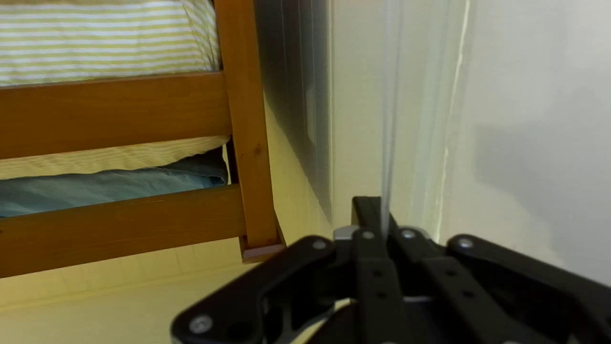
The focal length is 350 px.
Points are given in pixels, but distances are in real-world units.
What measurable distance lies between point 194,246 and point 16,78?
1.401 meters

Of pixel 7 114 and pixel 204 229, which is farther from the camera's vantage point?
pixel 204 229

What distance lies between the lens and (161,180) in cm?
58.3

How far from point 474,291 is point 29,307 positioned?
205.4cm

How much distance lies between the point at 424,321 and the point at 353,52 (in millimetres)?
243

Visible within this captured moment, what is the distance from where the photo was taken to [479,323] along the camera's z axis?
76mm

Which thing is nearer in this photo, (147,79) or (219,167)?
(147,79)

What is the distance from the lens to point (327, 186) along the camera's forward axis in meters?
0.488

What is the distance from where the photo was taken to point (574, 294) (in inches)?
3.73

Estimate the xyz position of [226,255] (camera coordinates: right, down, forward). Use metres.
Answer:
(-0.405, 0.404, 1.732)

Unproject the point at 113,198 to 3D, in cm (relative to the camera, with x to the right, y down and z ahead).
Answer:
(-32.3, 4.1, 58.3)

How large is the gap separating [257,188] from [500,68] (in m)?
0.337

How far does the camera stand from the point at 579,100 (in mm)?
121

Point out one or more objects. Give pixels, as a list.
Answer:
- pale cord (386, 200)

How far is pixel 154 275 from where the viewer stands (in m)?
1.684

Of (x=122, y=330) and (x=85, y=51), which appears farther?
(x=122, y=330)

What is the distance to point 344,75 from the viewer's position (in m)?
0.314

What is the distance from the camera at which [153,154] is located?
461 mm
